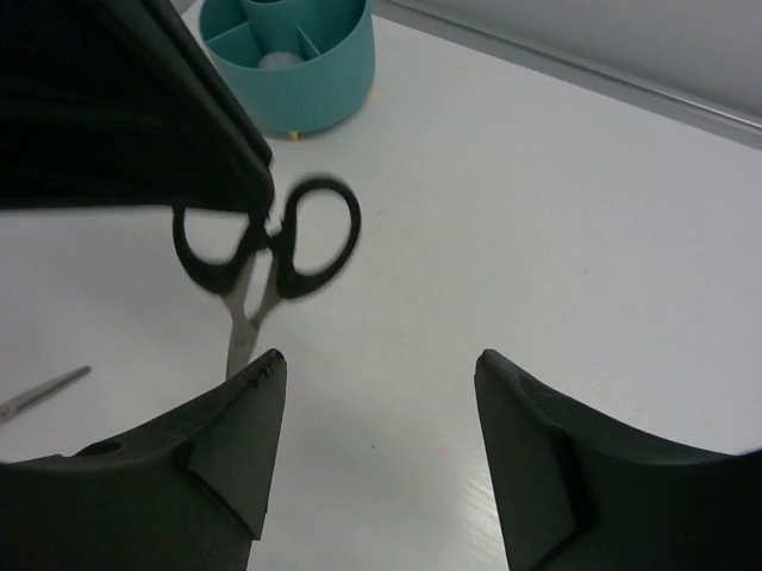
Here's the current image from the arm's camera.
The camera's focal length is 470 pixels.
Q1. Moving the larger scissors seen at [226, 280] and the round teal organiser cup seen at [307, 95] only sideways so that one eclipses the other as seen from the camera, which gets eclipsed, the round teal organiser cup seen at [307, 95] or the larger scissors seen at [226, 280]?
A1. The round teal organiser cup

Q2. If you push the larger scissors seen at [226, 280] toward the centre of the photo, on which side of it are you, left or right?
A2. Left

Q3. If the gripper pushed the round teal organiser cup seen at [307, 95] sideways away from itself, which way would the round teal organiser cup seen at [307, 95] slide, left or right, from the camera's view?
A3. Left

